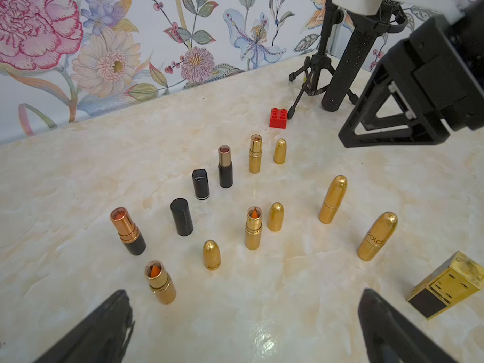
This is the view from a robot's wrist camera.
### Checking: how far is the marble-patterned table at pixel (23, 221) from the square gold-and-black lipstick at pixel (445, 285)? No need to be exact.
About 48 cm

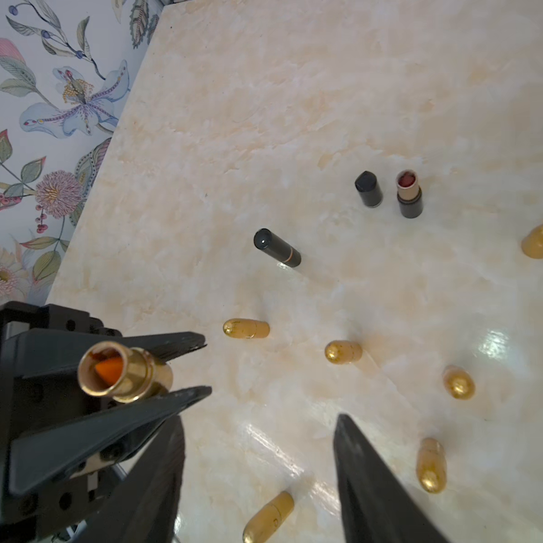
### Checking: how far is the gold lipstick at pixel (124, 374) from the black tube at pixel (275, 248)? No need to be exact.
About 19 cm

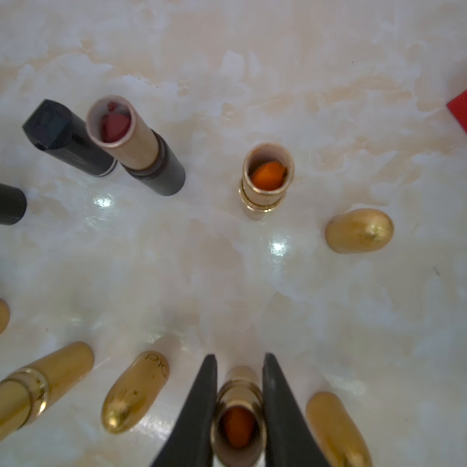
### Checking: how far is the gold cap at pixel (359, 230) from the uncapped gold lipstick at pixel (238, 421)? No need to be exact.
About 8 cm

